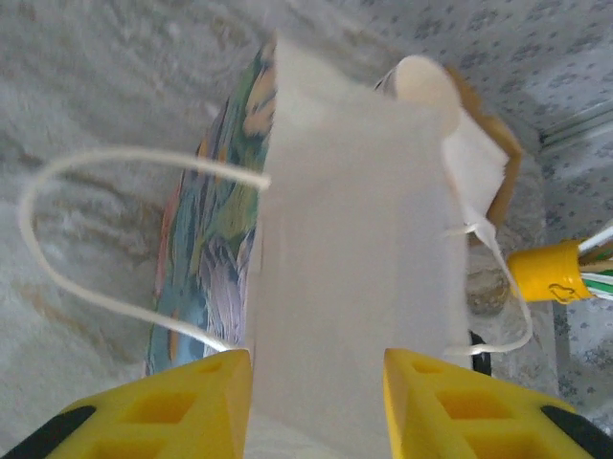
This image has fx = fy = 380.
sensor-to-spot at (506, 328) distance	61.9 centimetres.
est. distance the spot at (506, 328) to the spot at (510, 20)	50.5 centimetres.
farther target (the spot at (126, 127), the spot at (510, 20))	The spot at (510, 20).
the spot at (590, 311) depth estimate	71.5 centimetres.
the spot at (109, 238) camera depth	35.9 centimetres.
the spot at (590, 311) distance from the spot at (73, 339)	84.4 centimetres.
